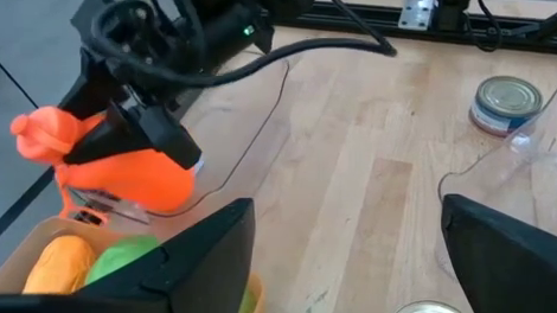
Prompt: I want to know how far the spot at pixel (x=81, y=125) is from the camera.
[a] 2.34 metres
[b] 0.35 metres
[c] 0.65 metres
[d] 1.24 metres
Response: [b]

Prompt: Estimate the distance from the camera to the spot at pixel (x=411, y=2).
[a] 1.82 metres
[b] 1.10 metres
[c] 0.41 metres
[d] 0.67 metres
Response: [d]

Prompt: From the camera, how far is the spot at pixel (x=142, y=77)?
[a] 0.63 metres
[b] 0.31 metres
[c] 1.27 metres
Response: [b]

